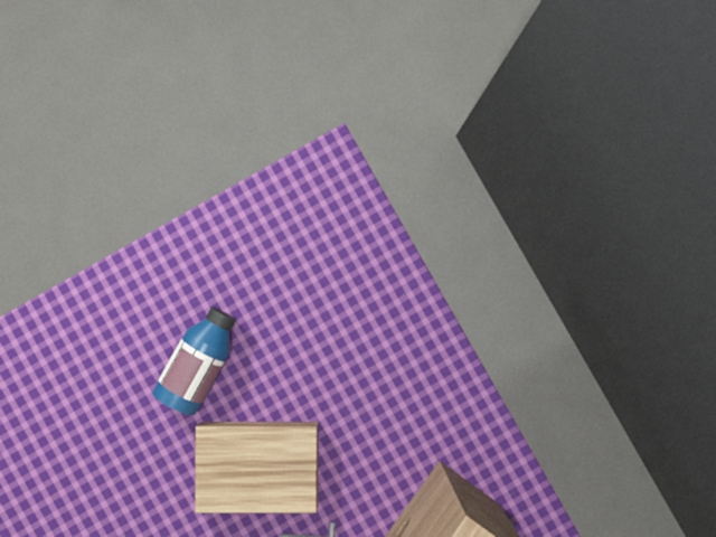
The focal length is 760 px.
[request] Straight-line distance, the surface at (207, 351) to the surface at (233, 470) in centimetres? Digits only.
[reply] 12.9
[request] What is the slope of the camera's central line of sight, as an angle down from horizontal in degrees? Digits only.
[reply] 88
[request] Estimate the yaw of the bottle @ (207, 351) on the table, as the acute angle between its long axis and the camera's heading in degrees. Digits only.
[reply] 28
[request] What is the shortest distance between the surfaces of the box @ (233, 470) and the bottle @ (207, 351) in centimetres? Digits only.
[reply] 1.2
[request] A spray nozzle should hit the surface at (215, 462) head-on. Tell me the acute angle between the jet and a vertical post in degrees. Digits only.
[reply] 0
